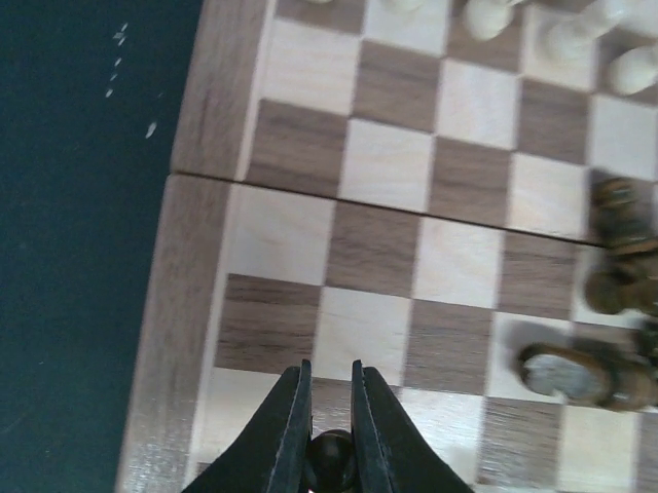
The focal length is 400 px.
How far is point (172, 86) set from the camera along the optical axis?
0.153 meters

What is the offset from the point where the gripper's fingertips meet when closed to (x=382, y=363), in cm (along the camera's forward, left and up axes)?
(3.8, -1.7, -0.5)

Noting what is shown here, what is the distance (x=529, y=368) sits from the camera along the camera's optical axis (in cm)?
13.0

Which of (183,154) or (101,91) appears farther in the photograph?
(101,91)

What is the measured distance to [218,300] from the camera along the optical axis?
0.127 metres

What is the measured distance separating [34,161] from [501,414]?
0.618 ft

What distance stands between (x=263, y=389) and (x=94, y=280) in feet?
0.243

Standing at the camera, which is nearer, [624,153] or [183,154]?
[183,154]

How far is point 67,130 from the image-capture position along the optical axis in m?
0.147

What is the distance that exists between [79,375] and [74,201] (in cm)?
6.2

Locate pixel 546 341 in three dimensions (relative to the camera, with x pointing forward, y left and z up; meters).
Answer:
(0.142, -0.077, -0.033)

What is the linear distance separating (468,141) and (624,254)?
0.066m

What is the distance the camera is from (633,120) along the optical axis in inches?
6.09

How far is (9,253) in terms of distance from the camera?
0.461ft

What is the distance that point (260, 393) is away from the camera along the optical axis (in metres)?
0.127

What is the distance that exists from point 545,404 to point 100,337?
0.160m

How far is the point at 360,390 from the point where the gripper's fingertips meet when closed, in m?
0.021

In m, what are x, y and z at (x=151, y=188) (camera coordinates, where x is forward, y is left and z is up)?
(0.150, 0.067, 0.023)

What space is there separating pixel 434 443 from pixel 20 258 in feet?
0.516

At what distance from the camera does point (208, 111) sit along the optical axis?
13.1cm

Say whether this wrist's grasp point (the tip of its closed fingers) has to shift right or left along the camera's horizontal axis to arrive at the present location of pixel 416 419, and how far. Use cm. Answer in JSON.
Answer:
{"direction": "right", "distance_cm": 2.8}

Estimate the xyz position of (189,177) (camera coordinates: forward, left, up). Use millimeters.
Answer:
(128, 45, 23)

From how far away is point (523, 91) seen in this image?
14.9 centimetres

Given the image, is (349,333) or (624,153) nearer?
(349,333)

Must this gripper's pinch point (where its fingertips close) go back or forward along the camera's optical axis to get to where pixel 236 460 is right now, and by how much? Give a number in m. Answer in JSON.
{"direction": "back", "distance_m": 0.042}
